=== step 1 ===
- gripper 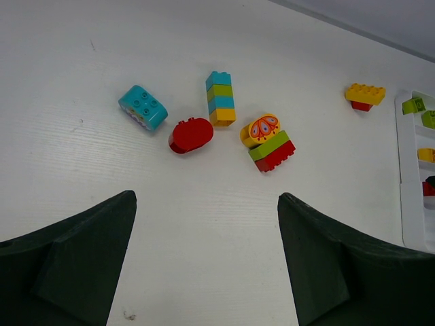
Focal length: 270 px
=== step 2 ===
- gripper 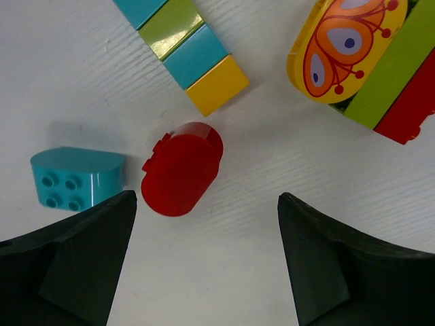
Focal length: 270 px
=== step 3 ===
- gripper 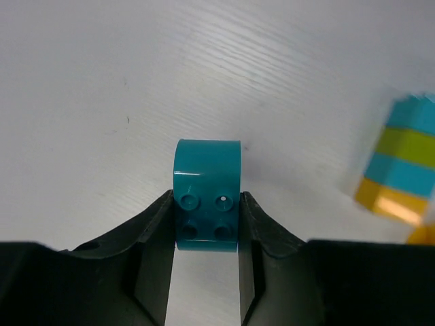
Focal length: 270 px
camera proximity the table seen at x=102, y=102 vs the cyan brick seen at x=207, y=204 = cyan brick
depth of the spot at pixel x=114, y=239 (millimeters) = 80
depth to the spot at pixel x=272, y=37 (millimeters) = 192
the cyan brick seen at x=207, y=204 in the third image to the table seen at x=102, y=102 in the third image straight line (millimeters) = 144
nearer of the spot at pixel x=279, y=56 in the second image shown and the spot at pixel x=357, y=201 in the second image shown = spot at pixel x=279, y=56 in the second image shown
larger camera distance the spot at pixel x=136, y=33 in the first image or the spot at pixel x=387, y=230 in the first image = spot at pixel x=387, y=230 in the first image
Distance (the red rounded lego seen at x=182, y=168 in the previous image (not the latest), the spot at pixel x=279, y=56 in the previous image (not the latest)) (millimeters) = 91
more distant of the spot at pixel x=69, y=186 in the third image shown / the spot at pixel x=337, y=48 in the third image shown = spot at pixel x=69, y=186 in the third image shown
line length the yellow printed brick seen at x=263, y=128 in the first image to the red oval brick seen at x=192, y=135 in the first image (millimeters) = 120
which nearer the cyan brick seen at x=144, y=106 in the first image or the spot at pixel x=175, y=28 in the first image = cyan brick seen at x=144, y=106 in the first image
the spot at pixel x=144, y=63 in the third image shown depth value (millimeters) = 205
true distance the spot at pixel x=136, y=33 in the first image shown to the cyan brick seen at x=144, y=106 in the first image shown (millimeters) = 140
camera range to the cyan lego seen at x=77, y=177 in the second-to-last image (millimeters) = 170
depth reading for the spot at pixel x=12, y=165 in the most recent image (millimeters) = 232
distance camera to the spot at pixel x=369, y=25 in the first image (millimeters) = 605
